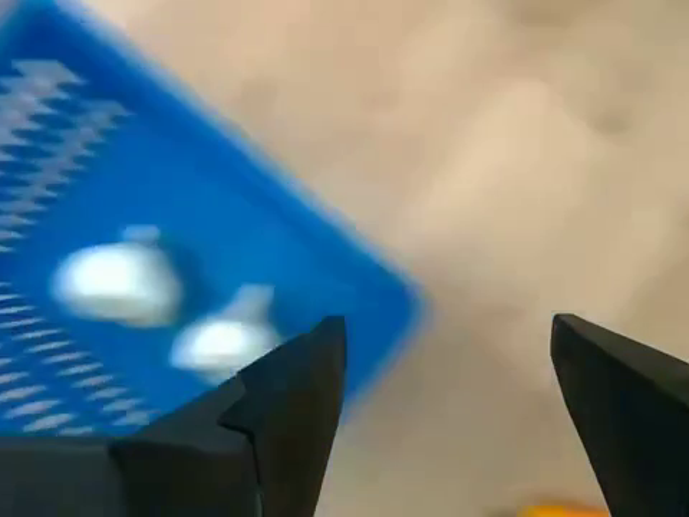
To remove the part of the blue basket at (83, 155) from the shot by discarding one half, left or right, which half goes? Answer: Left
Is the horizontal gap from the white garlic bulb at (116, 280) to the left edge bigger than half the image width? Answer: No
Is nudging the white garlic bulb to the right in the camera frame the way to close the gap between it and the gripper? Answer: Yes
